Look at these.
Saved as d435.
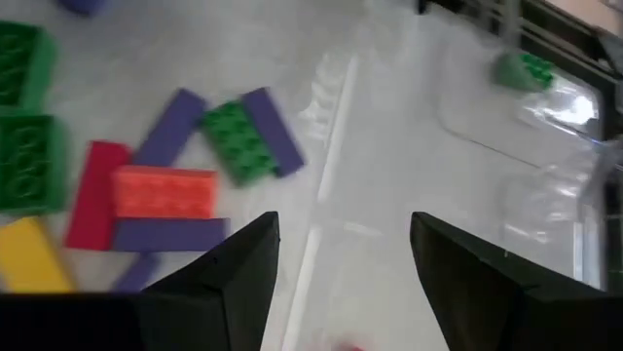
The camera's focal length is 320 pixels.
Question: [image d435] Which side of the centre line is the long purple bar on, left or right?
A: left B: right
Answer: A

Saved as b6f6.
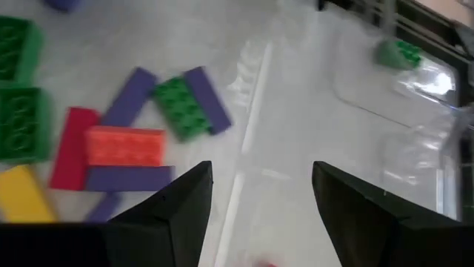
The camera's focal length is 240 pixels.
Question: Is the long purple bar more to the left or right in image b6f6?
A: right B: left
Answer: B

